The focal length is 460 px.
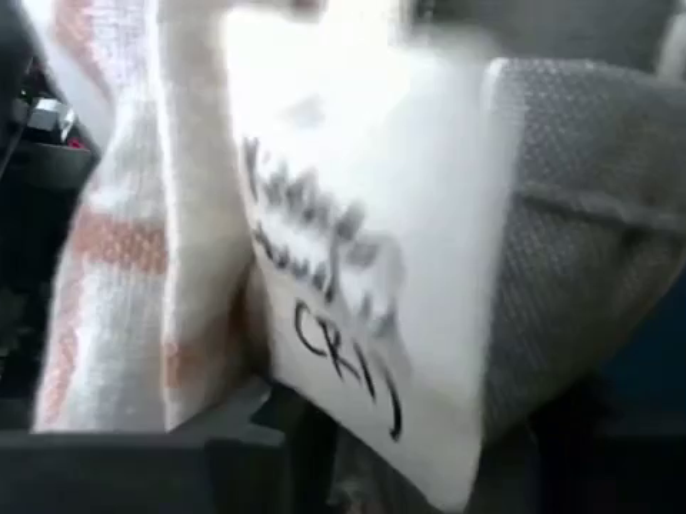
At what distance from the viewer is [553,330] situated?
2.44 inches

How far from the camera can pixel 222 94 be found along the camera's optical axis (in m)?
0.079

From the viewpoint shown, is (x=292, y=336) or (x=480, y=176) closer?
(x=480, y=176)

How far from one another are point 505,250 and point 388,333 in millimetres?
20

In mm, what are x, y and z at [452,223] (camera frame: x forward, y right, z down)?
(60, 14, -4)

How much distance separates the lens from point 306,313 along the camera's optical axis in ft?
0.247

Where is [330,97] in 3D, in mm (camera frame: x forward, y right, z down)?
(65, -2, -22)

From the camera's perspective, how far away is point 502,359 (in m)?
0.063

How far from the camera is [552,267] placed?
59mm

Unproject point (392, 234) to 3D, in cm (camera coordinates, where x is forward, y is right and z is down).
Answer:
(6.3, 0.7, -0.3)

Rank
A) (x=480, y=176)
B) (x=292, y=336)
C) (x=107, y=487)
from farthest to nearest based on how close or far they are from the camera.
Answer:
(x=292, y=336)
(x=480, y=176)
(x=107, y=487)

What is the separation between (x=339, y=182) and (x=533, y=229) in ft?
0.087

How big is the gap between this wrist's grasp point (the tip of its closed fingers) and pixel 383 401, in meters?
0.039

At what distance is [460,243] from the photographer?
6.0 centimetres

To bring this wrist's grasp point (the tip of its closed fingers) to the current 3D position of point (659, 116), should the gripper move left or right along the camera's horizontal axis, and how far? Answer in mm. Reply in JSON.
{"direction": "right", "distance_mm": 22}

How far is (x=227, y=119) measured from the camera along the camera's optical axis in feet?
0.258

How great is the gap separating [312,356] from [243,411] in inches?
0.62

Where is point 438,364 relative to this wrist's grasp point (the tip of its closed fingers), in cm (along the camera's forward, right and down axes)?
(-4.3, -0.2, -0.4)

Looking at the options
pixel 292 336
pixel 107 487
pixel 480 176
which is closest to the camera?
pixel 107 487

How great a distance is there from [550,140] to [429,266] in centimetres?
2.1

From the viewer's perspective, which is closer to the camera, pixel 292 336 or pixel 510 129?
pixel 510 129

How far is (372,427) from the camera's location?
74mm

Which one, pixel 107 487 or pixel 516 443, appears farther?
pixel 516 443

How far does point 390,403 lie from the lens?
70 millimetres

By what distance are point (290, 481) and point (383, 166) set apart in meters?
0.043
